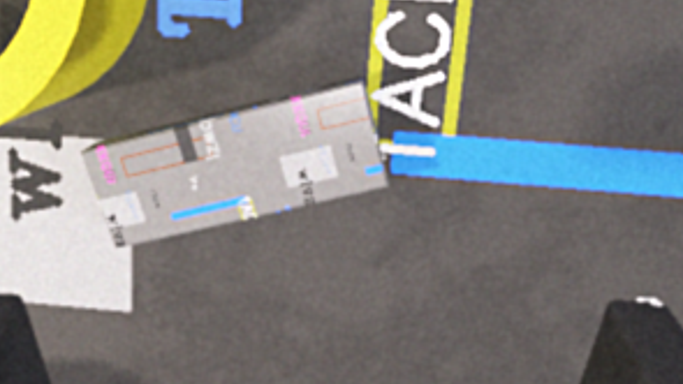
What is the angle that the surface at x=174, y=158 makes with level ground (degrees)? 0 deg
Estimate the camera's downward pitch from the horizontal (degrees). 72 deg
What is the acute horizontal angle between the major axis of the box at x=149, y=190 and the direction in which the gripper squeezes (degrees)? 15 deg
